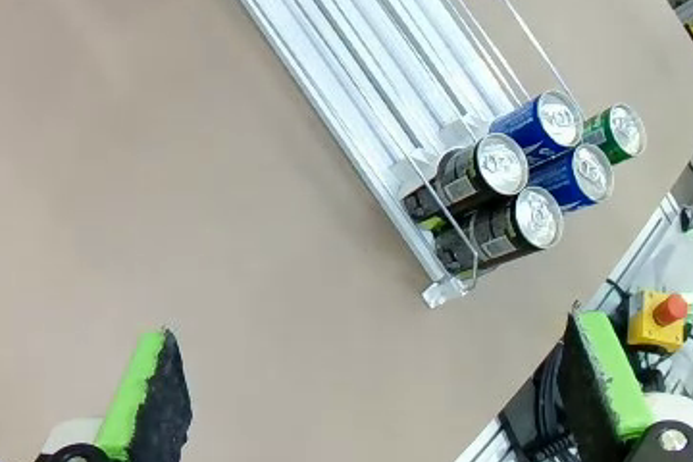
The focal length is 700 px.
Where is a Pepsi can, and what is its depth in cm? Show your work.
Pixel: (545, 124)
Edges: (526, 104), (555, 154)
Size in the image = √((555 − 526)² + (154 − 104)²) = 58 px
Physical size ≈ 4.9 cm
Depth = focal length × physical size ÷ size in the image = 700 × 4.9 ÷ 58 = 59.1 cm
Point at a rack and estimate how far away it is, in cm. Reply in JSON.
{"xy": [370, 27], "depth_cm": 68.4}
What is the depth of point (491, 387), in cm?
61.5
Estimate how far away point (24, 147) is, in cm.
49.9
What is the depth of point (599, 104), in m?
0.825
